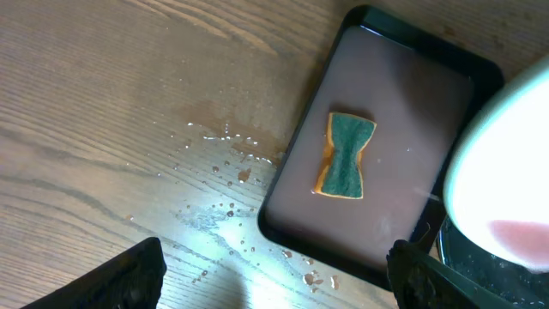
The side-to-side move that centers the gripper on the sponge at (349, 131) is 8.0 cm right.
The sponge lies ahead of the gripper tips, along the gripper axis, by 21.5 cm.
